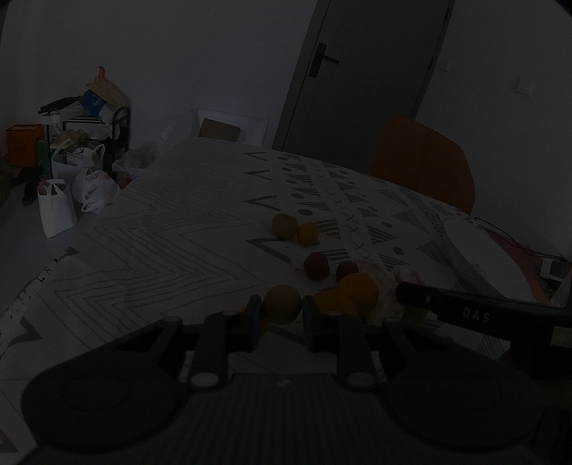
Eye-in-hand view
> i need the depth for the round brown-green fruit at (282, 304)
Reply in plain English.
Along the camera's viewing axis, the round brown-green fruit at (282, 304) is 0.144 m out.
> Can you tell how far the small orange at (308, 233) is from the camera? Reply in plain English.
The small orange at (308, 233) lies at roughly 0.279 m from the camera.
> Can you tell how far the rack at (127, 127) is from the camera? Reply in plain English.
Measured from the camera, the rack at (127, 127) is 1.455 m away.
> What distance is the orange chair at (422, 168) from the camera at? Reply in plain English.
From where the picture was taken, the orange chair at (422, 168) is about 0.824 m away.
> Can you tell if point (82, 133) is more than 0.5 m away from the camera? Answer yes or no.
yes
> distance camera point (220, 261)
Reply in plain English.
Point (220, 261) sits 0.229 m from the camera.
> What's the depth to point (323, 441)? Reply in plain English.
Along the camera's viewing axis, point (323, 441) is 0.040 m out.
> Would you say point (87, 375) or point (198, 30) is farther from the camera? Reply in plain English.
Depth comparison of point (87, 375) and point (198, 30): the farther is point (198, 30).
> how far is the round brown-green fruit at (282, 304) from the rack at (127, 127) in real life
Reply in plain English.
Measured point to point, the rack at (127, 127) and the round brown-green fruit at (282, 304) are 1.862 m apart.
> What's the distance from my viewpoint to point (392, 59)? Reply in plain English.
The depth of point (392, 59) is 1.342 m.
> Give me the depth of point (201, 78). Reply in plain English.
From the look of it, point (201, 78) is 1.375 m from the camera.
